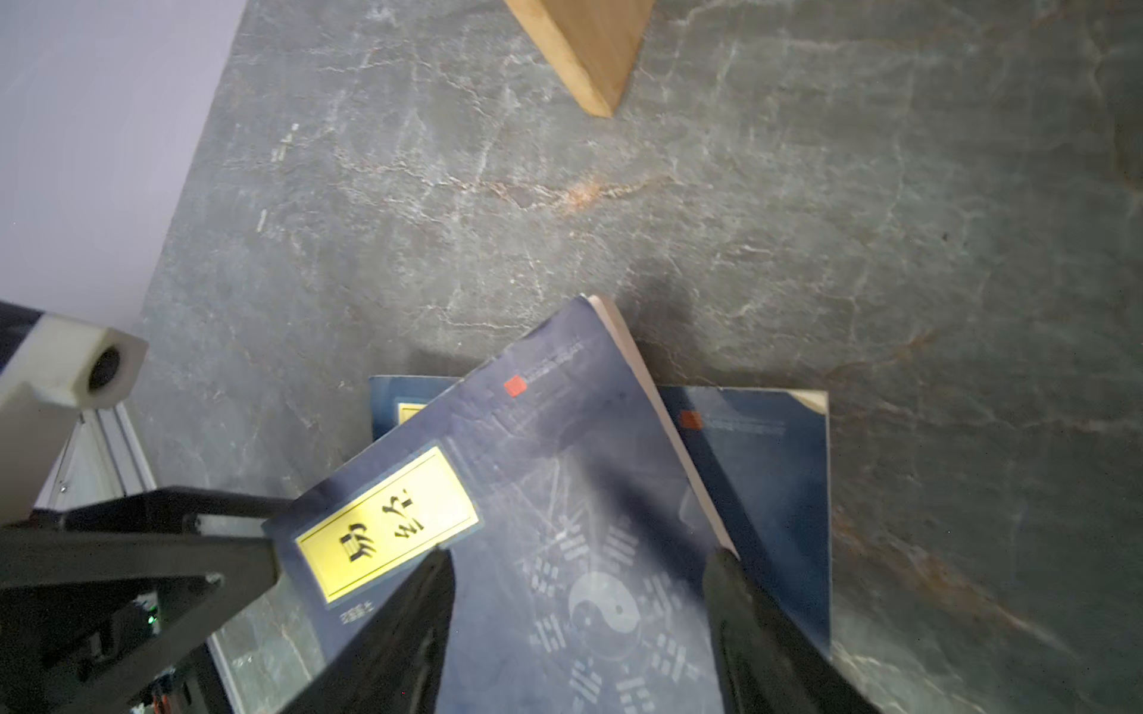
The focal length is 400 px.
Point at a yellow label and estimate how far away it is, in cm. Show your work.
Pixel: (414, 509)
Endpoints: (366, 492), (404, 561)
Apparent size = √((404 − 366)² + (561 − 492)²) = 79 px
Physical size ≈ 3.0 cm
Distance = focal length × physical size / apparent size = 400 × 3.0 / 79 = 15.2 cm
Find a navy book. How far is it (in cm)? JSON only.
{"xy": [542, 474], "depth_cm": 13.8}
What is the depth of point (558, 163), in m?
0.178
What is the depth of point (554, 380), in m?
0.131
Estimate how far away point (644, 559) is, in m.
0.125
